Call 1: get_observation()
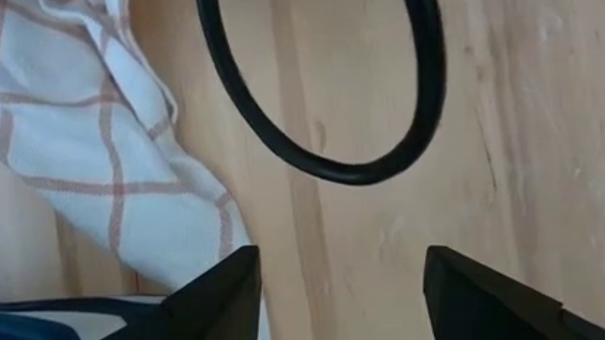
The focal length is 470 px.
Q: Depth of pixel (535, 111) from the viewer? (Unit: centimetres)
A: 23 cm
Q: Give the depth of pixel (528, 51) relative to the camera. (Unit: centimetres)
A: 23 cm
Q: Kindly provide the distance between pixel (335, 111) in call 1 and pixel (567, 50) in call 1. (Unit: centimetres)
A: 11 cm
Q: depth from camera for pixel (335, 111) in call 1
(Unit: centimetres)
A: 25 cm
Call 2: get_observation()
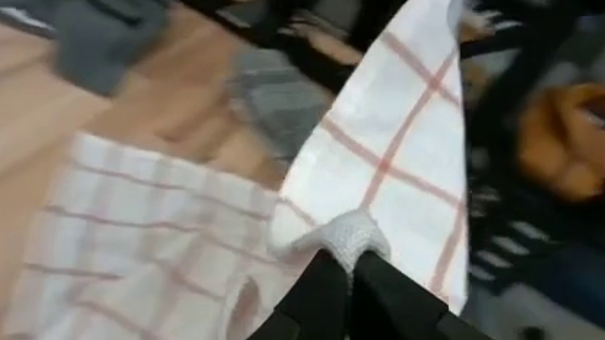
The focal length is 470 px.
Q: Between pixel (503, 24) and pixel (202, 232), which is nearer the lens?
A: pixel (202, 232)
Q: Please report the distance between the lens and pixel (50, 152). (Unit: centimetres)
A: 49 cm
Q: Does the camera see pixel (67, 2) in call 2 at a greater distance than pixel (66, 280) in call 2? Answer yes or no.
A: yes
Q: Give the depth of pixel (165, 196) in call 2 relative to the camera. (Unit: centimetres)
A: 51 cm
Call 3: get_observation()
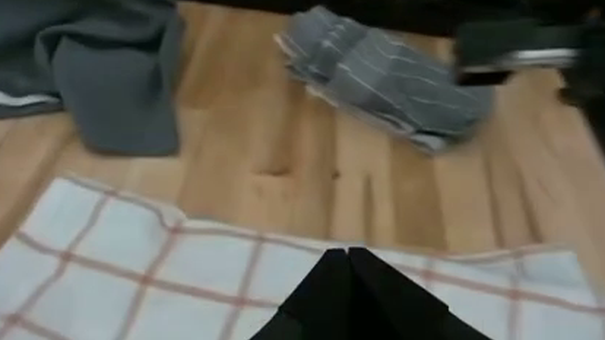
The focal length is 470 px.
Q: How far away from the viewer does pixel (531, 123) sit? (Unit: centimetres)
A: 53 cm
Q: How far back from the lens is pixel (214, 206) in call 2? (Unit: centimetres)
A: 52 cm
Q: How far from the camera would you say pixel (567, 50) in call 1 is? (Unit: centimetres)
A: 23 cm
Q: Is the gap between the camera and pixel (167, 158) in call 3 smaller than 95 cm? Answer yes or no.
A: yes
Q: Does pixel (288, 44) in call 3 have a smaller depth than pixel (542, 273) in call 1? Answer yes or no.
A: no
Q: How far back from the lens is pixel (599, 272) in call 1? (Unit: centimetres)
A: 22 cm
